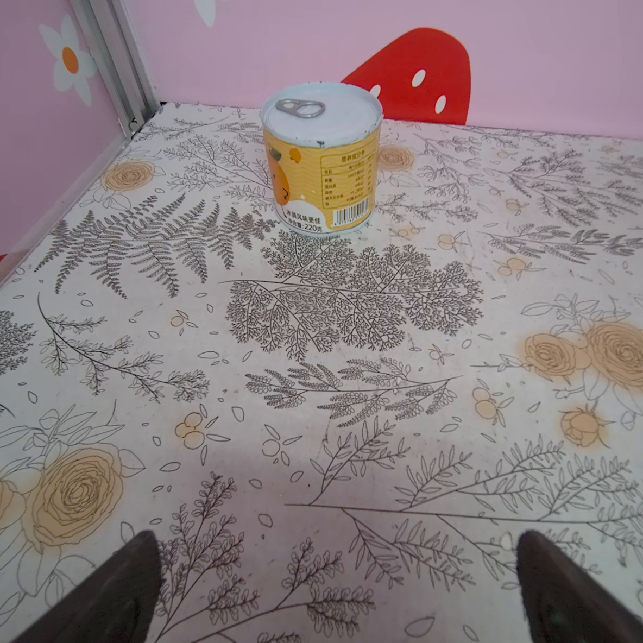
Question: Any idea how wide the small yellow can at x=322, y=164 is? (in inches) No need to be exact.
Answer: 3 in.

